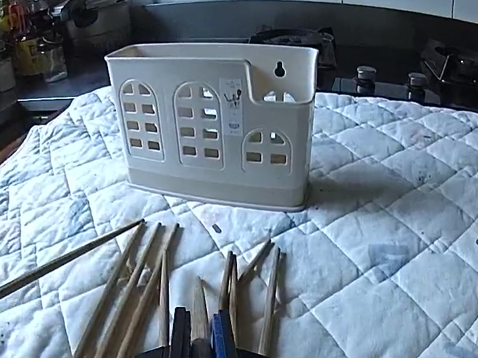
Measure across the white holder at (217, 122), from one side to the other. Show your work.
Actual span ~ 15.4 cm
Opposite edges: (202, 200), (212, 43)
Apparent span = sqrt((212 - 202)**2 + (200 - 43)**2) = 157 px
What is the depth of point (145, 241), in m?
0.354
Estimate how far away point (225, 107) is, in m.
0.330
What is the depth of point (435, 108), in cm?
55.3
